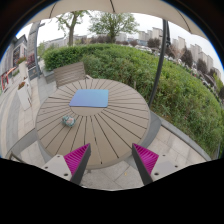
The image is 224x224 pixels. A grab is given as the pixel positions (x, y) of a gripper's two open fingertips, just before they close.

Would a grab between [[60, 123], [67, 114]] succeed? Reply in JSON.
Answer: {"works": false, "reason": "slips"}

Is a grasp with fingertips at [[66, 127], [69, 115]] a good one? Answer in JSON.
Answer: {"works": true}

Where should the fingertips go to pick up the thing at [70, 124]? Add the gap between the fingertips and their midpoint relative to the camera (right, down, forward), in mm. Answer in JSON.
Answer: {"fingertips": [[64, 126], [72, 116]], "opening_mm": 77, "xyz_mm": [-242, 51, 440]}

